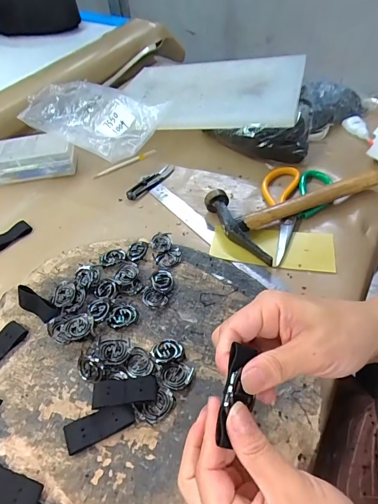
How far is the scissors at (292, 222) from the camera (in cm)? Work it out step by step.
Edges: (332, 180), (275, 253)
Physical size parallel to the image plane ≈ 13.1 cm
Apparent size = √((332 - 275)² + (253 - 180)²) = 93 px
Focal length ≈ 360 px
Depth = focal length × physical size / apparent size = 360 × 13.1 / 93 = 50.7 cm
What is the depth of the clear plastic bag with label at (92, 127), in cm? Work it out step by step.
Edges: (29, 101), (151, 137)
Physical size parallel to the image plane ≈ 22.5 cm
Apparent size = √((151 - 29)² + (137 - 101)²) = 127 px
Depth = focal length × physical size / apparent size = 360 × 22.5 / 127 = 63.8 cm
